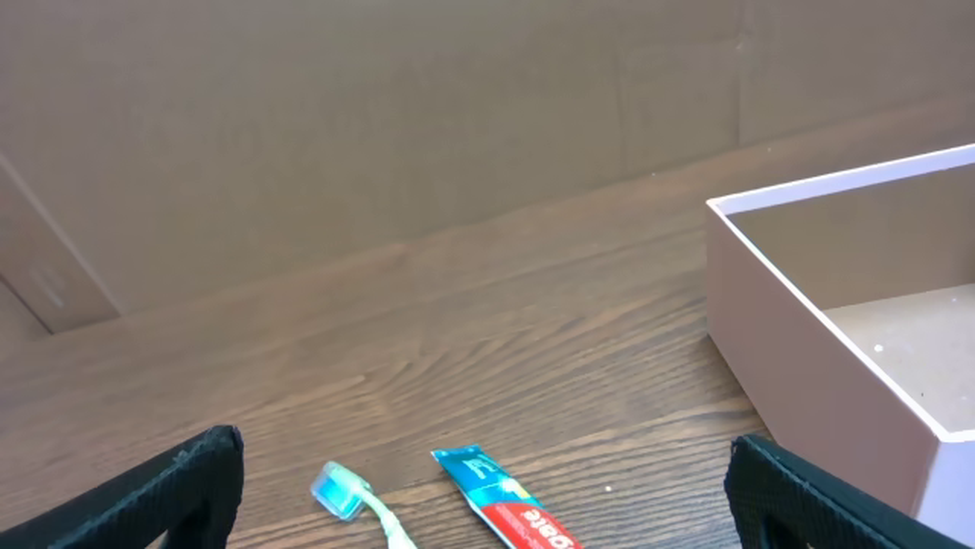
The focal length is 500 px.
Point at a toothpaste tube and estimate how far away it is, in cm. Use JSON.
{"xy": [515, 516], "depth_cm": 24.5}
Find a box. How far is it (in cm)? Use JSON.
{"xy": [841, 249], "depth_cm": 31.0}
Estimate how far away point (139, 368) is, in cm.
49.5
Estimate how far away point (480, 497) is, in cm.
26.3
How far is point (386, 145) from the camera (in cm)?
54.6
